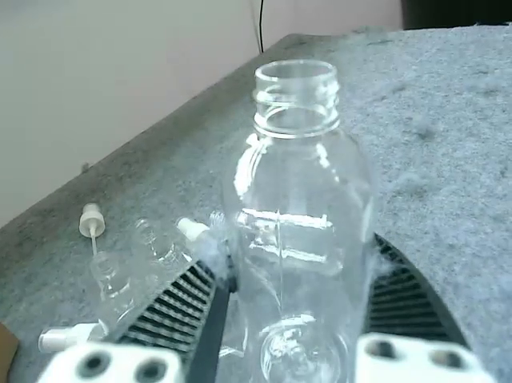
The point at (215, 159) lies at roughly 41.5 cm from the camera.
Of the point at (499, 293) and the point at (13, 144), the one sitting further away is the point at (13, 144).
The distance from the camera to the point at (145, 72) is 51.7 cm.
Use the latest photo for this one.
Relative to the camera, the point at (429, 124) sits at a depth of 35.6 cm.
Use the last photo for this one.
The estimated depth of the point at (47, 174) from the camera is 44.9 cm.
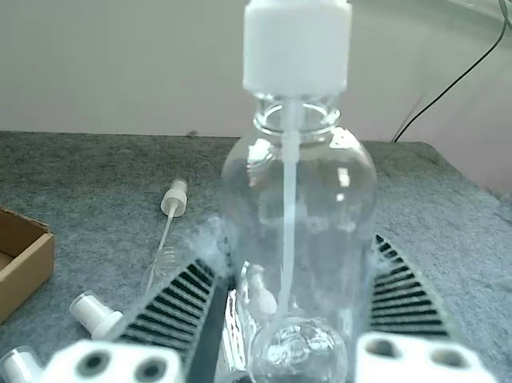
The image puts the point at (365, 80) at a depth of 54.5 cm.
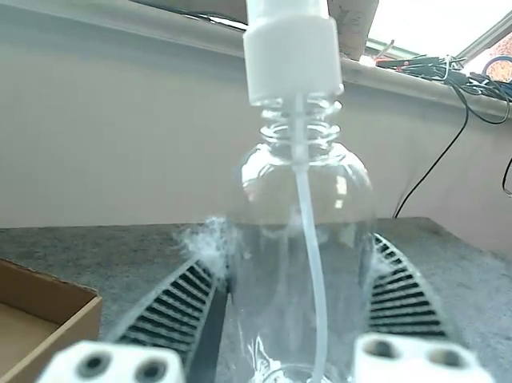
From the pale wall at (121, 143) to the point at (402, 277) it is 40.5 cm.
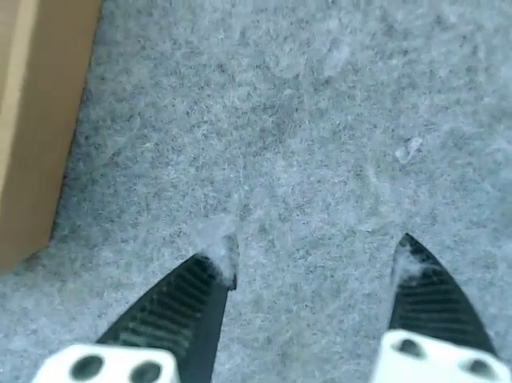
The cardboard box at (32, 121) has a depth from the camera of 12.1 cm.
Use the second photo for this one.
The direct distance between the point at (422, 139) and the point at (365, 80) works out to 23.0 cm.
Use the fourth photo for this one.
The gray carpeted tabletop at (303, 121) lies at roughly 14.6 cm from the camera.
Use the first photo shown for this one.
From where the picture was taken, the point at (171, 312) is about 9.5 cm away.
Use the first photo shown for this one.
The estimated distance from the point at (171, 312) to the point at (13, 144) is 41.8 cm.
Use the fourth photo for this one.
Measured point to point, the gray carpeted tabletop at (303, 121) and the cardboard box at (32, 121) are 9.7 cm apart.
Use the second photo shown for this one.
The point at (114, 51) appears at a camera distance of 37.3 cm.
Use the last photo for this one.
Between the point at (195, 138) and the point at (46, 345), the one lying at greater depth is the point at (46, 345).
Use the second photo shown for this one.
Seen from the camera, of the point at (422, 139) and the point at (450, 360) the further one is the point at (422, 139).
